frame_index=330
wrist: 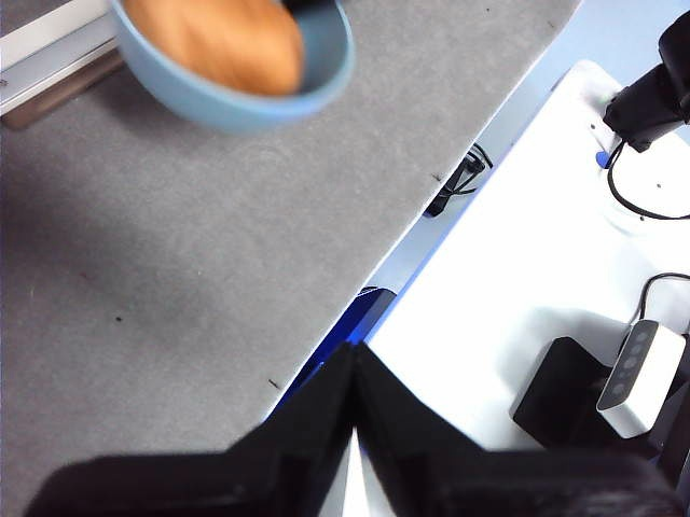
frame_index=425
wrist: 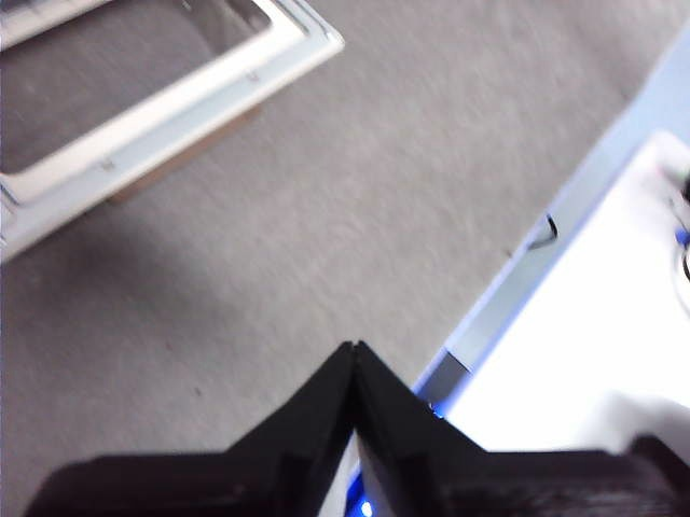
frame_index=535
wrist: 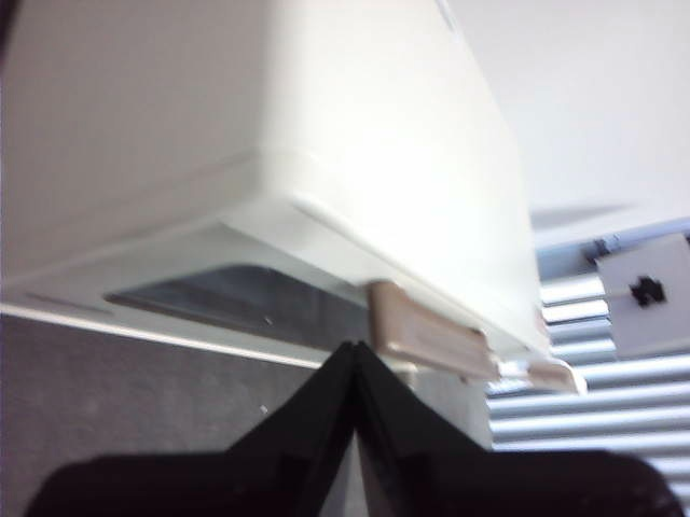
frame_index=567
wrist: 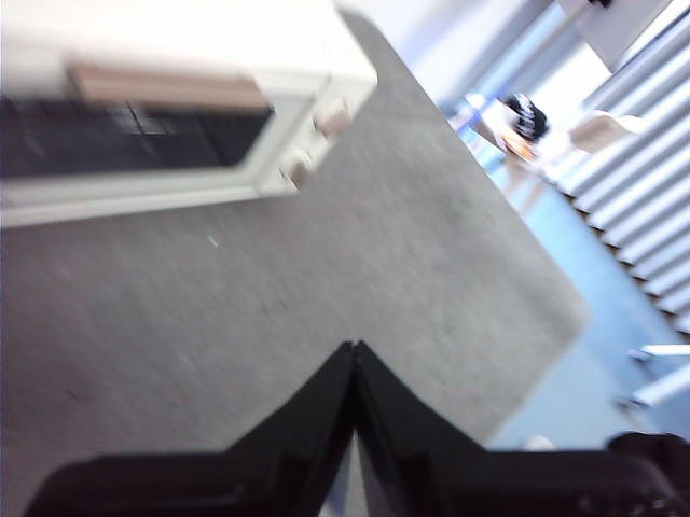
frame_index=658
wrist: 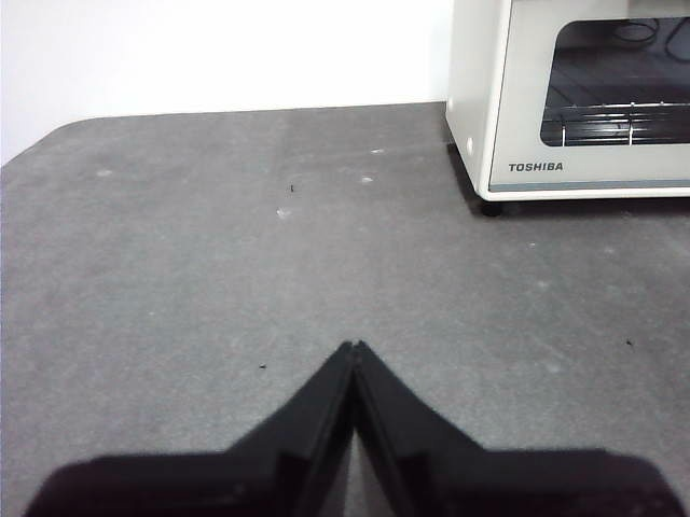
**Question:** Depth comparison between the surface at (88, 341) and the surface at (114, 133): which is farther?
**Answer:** surface at (114, 133)

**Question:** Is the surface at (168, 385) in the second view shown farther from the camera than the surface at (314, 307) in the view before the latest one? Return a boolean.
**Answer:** False

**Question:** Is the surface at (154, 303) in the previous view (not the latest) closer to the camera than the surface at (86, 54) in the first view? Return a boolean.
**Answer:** False

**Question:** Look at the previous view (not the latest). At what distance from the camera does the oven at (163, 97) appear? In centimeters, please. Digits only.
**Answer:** 31.9

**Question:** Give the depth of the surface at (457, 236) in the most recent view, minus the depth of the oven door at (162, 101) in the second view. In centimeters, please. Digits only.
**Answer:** 5.4

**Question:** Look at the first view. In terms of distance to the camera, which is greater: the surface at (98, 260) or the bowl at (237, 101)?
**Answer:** surface at (98, 260)

